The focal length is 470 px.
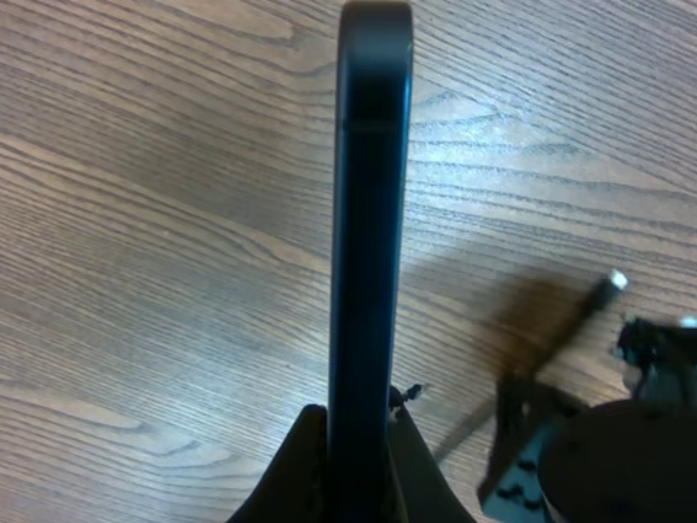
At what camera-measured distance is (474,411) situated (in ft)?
1.10

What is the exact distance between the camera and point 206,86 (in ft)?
0.92

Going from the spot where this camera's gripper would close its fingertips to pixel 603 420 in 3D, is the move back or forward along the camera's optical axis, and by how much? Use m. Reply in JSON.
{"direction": "forward", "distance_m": 0.064}

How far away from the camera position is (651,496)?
132mm

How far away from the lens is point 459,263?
12.19 inches

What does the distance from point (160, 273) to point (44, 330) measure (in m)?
0.09

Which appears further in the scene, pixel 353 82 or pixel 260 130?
pixel 260 130

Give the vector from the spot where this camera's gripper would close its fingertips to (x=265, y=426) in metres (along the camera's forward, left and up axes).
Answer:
(0.241, 0.056, -0.084)

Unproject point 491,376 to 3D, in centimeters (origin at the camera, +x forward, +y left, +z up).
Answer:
(33.0, -9.9, -8.0)

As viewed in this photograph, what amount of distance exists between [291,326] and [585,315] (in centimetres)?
19.8

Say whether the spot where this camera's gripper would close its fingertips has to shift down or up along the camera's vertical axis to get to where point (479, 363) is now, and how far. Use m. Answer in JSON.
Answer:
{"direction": "down", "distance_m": 0.037}

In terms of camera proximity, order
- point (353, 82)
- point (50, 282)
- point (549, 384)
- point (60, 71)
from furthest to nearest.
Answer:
point (549, 384) → point (50, 282) → point (60, 71) → point (353, 82)

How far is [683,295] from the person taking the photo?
0.32m

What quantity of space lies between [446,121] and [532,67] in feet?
0.19

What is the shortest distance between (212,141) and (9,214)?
14.2 centimetres

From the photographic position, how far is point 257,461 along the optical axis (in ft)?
1.12

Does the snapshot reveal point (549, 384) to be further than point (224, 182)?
Yes

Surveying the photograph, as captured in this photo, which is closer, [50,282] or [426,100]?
[426,100]

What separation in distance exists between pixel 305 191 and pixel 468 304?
13.0cm

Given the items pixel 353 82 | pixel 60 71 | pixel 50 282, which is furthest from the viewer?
pixel 50 282

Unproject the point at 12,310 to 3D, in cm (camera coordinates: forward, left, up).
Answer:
(31.0, 22.8, -3.3)

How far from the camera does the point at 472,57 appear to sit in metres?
0.28

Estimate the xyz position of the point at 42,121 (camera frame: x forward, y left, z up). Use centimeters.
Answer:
(28.2, 18.8, 8.6)

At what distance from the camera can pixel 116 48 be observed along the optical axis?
0.27 metres

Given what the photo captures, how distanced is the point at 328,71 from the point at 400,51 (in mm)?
235

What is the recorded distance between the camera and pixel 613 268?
0.31m

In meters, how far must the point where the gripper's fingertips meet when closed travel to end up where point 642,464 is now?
0.10
